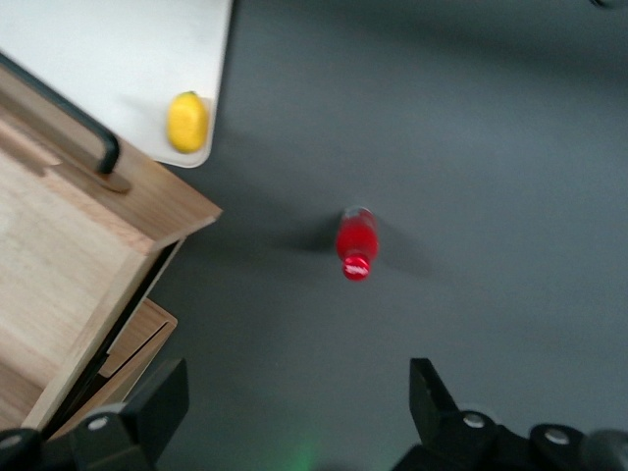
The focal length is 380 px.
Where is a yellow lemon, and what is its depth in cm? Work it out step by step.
Position in the image: (188, 115)
Edge pixels: (187, 91), (187, 152)
Apparent span = 152 − 91 = 61 px
Real span ≈ 8.1 cm
Depth = focal length × real span ÷ apparent span = 380 × 8.1 ÷ 61 = 50.5 cm
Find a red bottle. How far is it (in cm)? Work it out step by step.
Position in the image: (356, 240)
Edge pixels: (336, 243), (378, 243)
Apparent span = 378 − 336 = 42 px
Real span ≈ 5.0 cm
Depth = focal length × real span ÷ apparent span = 380 × 5.0 ÷ 42 = 45.2 cm
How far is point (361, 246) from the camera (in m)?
0.420
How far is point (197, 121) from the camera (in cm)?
51.2
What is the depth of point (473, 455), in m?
0.081
